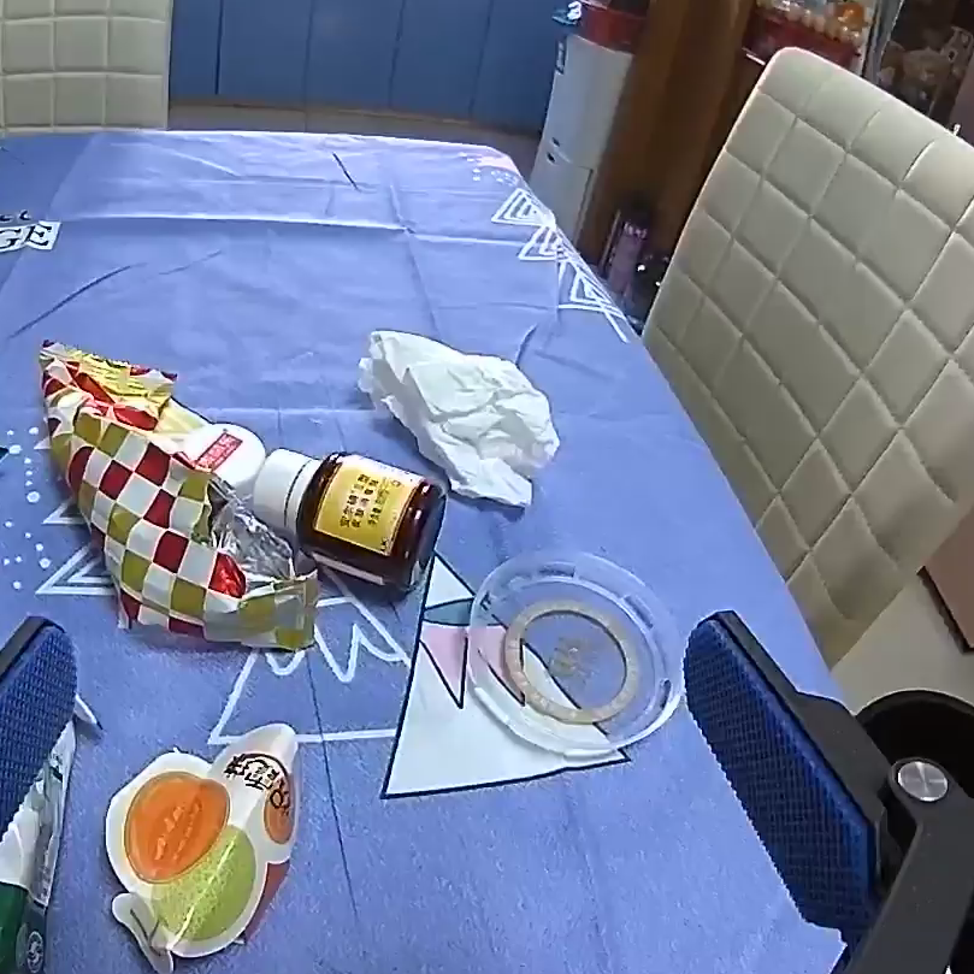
Which way, left or right, should the white cap at <283, 479> be dragged across the image to reach the tissue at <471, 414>? Answer: Right.
In terms of width, is the tissue larger than 10 cm? True or false? Answer: False.
